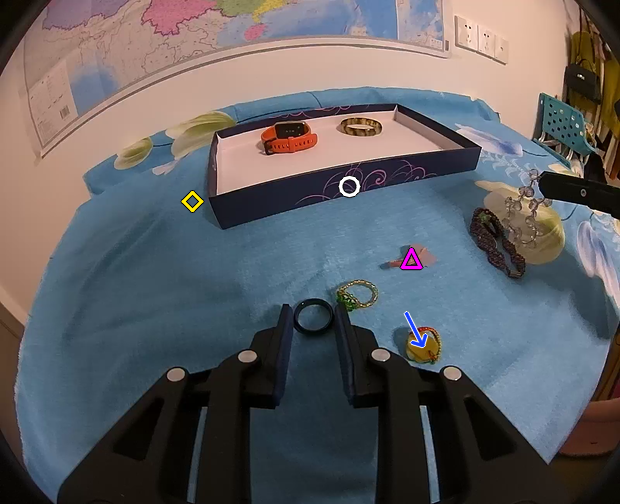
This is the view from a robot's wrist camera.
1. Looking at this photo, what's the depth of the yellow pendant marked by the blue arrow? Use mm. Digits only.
105
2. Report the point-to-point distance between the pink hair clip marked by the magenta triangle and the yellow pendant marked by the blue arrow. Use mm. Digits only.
64
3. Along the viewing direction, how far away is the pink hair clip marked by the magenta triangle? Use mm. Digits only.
151
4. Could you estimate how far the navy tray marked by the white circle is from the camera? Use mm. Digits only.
197
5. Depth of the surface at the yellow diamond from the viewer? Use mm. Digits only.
219
